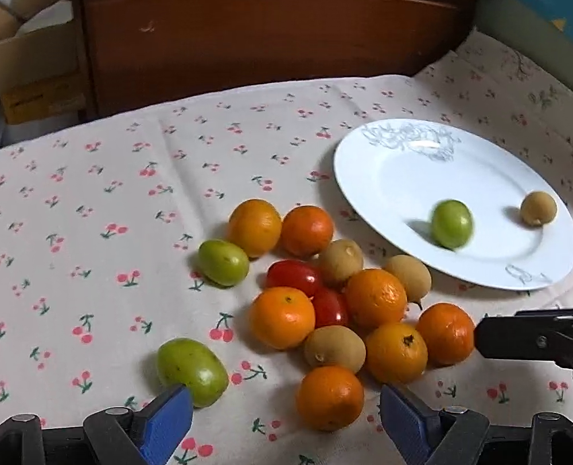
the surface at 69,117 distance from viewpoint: 542 mm.
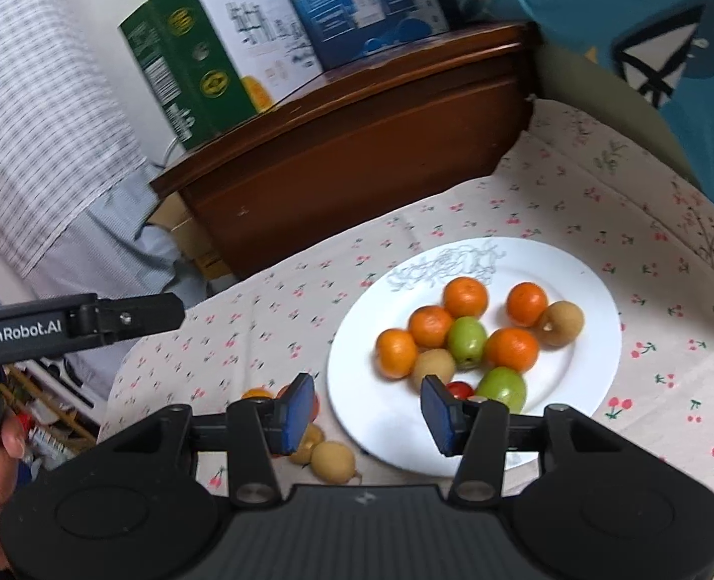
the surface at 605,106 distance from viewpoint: 235 mm.
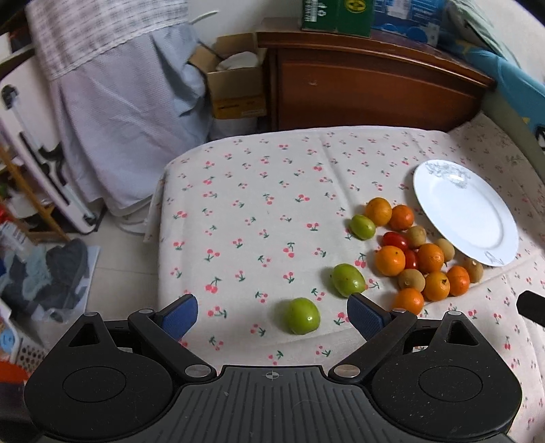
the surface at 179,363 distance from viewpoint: 63 mm.
